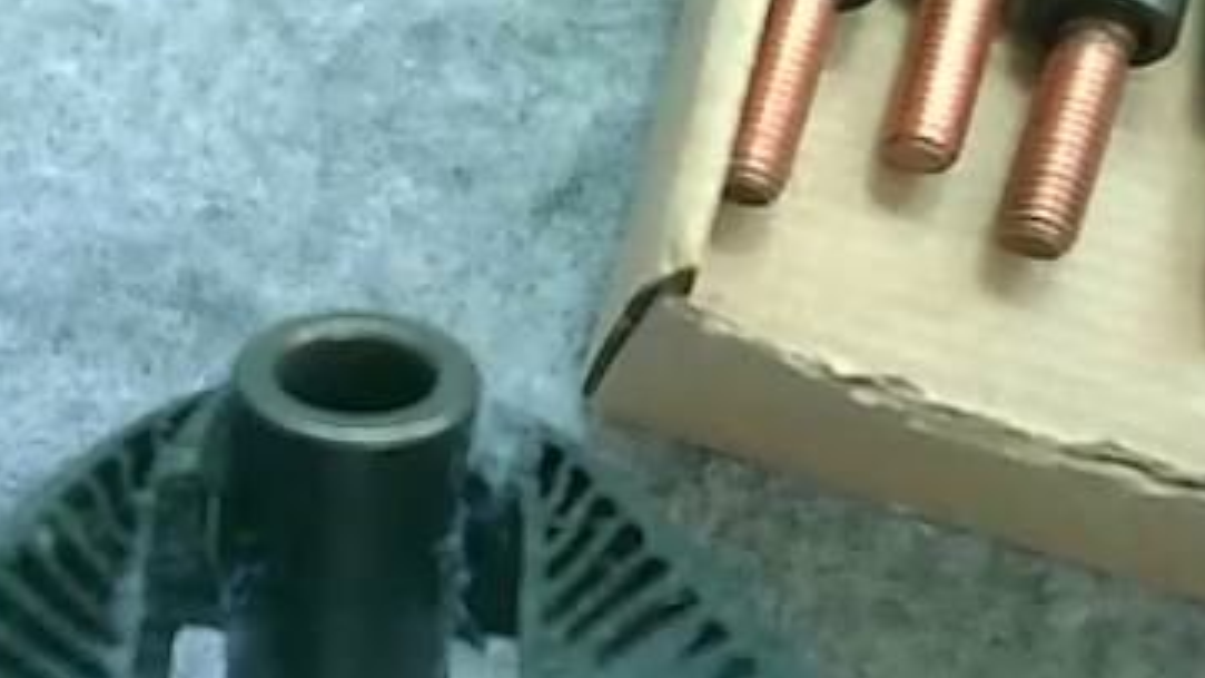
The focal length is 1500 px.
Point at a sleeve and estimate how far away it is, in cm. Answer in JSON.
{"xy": [342, 552], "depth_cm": 11.1}
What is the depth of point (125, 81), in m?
0.193
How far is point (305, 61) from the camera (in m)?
0.196
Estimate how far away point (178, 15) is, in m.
0.197
